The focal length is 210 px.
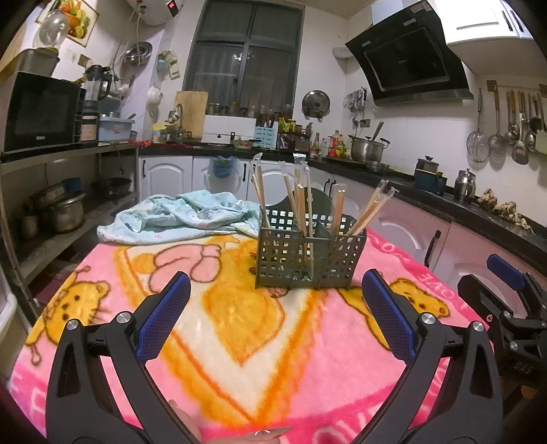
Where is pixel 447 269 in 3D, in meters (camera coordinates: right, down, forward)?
(0.500, 0.152, 0.437)

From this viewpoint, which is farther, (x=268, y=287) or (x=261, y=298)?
(x=268, y=287)

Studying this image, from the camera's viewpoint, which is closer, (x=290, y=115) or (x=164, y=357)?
(x=164, y=357)

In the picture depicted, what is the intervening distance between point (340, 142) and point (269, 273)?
1692 millimetres

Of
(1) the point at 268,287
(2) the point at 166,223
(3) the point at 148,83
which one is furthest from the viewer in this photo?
(3) the point at 148,83

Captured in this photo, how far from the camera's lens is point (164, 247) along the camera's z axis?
41.6 centimetres

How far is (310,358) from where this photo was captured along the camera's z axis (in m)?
0.209

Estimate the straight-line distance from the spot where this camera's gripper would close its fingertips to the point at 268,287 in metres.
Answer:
0.228

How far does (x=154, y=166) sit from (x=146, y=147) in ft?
0.519

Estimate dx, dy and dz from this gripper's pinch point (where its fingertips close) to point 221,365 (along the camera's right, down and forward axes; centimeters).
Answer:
(-5.8, 13.1, 5.6)

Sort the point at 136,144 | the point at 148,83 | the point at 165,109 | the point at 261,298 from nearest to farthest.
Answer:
1. the point at 261,298
2. the point at 136,144
3. the point at 148,83
4. the point at 165,109

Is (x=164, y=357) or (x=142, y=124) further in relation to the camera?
(x=142, y=124)

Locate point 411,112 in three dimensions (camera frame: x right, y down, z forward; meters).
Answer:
(0.968, -0.737, 1.104)

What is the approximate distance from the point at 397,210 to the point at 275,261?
1.873 ft

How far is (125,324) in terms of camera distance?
0.056 m

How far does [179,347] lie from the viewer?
0.197 meters

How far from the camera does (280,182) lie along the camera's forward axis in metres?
1.563

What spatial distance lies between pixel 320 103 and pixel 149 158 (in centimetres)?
166.1

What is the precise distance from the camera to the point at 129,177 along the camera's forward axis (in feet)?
4.196

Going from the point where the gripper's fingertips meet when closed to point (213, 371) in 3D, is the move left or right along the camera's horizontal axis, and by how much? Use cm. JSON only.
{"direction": "left", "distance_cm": 6.5}

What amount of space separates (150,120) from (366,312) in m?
2.073

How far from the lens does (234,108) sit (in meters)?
1.862

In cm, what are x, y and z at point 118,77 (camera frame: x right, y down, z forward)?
(-128.7, -116.7, 109.4)

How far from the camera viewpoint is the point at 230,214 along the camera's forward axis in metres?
0.534

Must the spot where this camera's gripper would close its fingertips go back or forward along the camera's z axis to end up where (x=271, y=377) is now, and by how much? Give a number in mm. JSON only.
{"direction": "forward", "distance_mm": 49}

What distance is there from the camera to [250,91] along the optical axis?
1886 mm

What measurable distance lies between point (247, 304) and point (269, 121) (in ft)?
6.412
